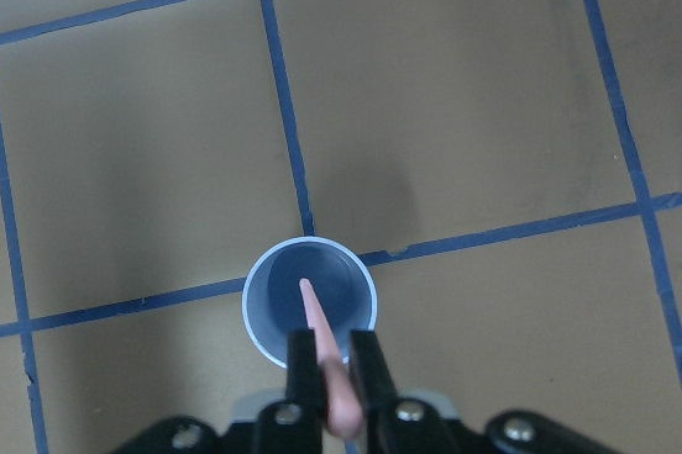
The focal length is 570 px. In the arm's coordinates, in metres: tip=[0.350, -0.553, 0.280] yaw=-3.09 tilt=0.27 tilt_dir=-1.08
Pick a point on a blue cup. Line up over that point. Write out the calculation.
Blue cup: pixel (340, 276)
Going straight down, the gripper lands at: (332, 369)
Gap right in the image ≈ -0.006 m
Gap up in the image ≈ 0.011 m
Image right, in the arm's axes = (cos(yaw), sin(yaw)) = (cos(-3.09), sin(-3.09)) = (-0.999, -0.052)
Image up, in the arm's axes = (-sin(yaw), cos(yaw)) = (0.052, -0.999)
Move = gap right × image right + gap up × image up = -0.006 × (-0.999, -0.052) + 0.011 × (0.052, -0.999) = (0.007, -0.011) m
Goal = tip + move = (0.350, -0.553) + (0.007, -0.011) = (0.357, -0.564) m
Distance to move = √(0.007² + (-0.011)²) = 0.013 m
Lined up already (within 0.02 m)? 0.013 < 0.02, so yes
